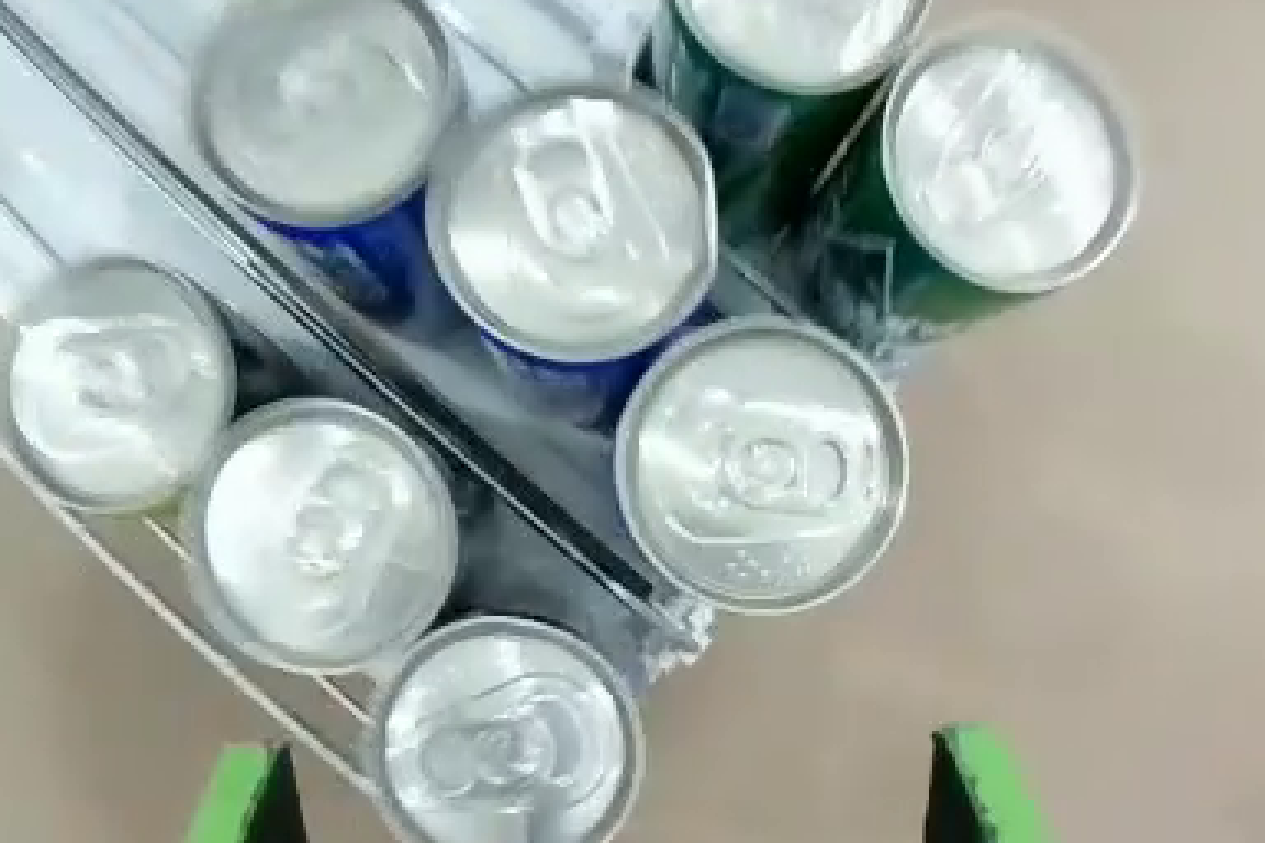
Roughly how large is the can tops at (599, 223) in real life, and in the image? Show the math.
True span ≈ 5.1 cm
Edge pixels: (429, 252), (712, 205)
Apparent span = √((712 - 429)² + (252 - 205)²) = 287 px
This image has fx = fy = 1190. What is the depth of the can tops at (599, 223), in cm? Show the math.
Depth = focal length × true span / apparent span = 1190 × 5.1 / 287 = 21.1 cm
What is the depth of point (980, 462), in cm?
35.2
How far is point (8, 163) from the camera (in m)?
0.346
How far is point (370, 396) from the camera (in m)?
0.343
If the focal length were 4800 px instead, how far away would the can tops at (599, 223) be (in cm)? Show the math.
Depth = focal length × true span / apparent span = 4800 × 5.1 / 287 = 85.3 cm
